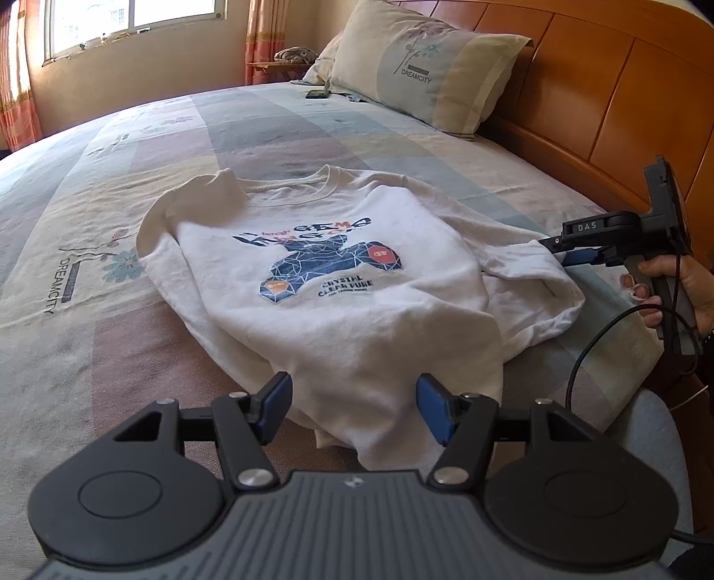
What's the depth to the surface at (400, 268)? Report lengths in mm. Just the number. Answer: 237
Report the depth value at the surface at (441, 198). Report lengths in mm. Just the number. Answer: 457
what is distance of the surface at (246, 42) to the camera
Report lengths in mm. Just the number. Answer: 1736
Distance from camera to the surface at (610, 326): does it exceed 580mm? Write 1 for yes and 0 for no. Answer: 0
